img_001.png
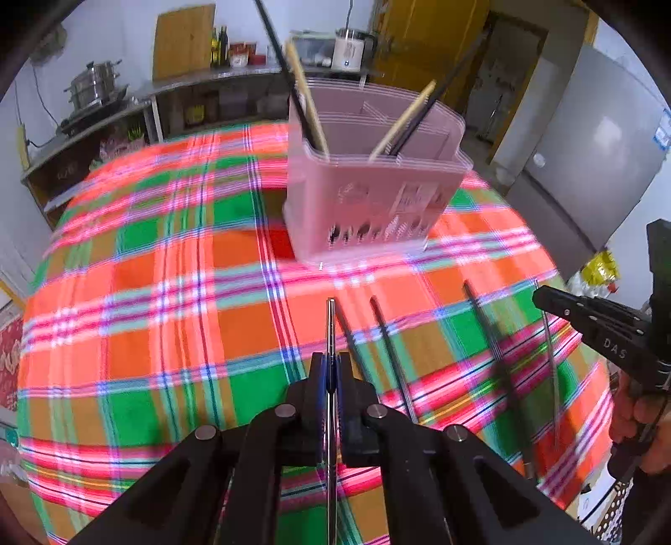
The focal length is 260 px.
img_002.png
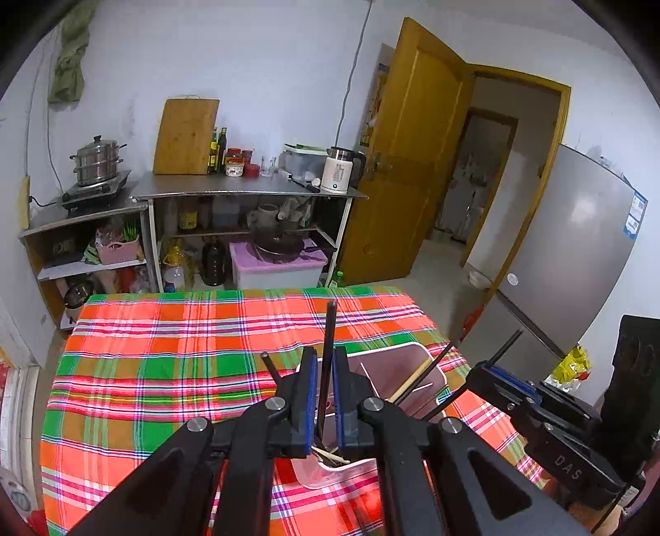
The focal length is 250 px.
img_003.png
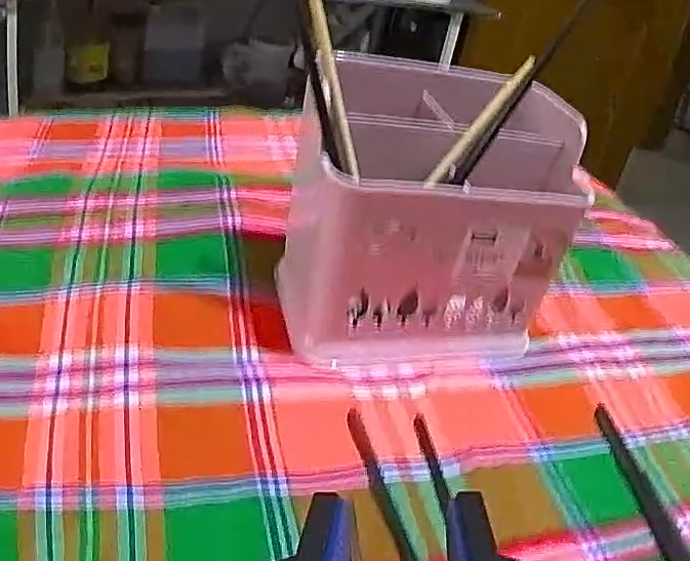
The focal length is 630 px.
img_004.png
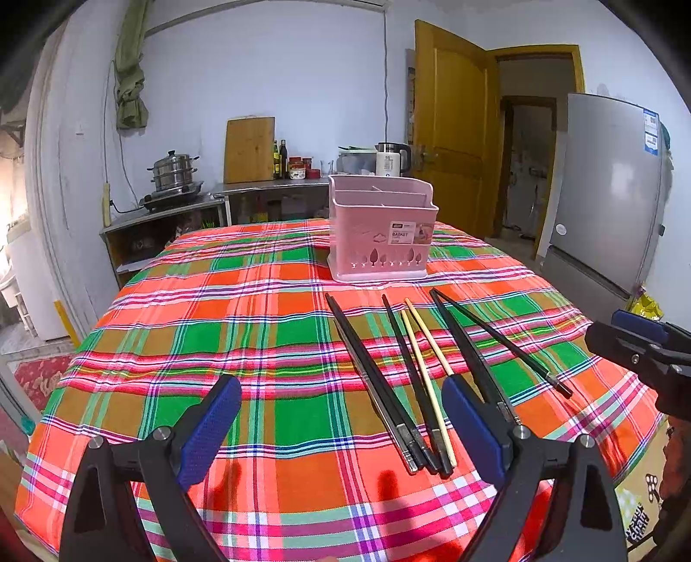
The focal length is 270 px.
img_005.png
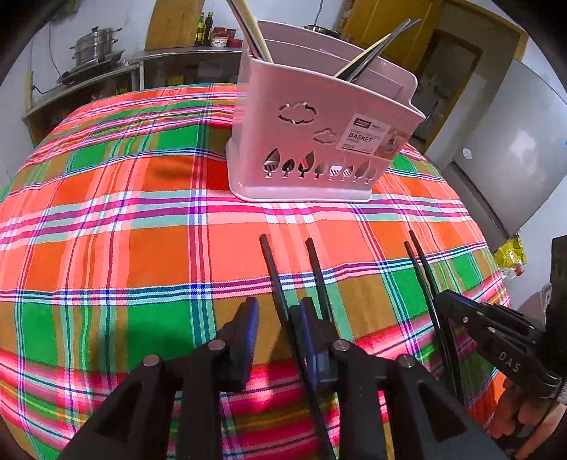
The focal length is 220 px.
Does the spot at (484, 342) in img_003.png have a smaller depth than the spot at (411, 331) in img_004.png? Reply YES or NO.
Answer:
NO
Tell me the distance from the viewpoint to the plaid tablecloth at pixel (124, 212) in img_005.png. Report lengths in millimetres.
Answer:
134
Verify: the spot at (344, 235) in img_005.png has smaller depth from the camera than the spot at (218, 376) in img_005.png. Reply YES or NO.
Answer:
NO
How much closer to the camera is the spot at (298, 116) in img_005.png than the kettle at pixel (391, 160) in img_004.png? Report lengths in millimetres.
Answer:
1224
